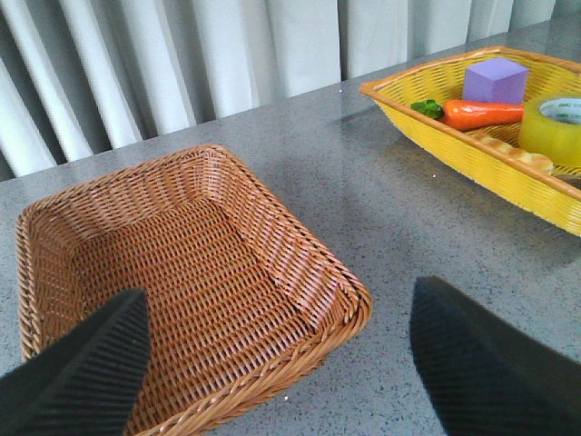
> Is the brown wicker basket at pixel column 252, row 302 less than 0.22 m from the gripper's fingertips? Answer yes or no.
No
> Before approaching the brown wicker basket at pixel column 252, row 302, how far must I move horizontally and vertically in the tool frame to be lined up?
Left by 0.030 m, down by 0.157 m
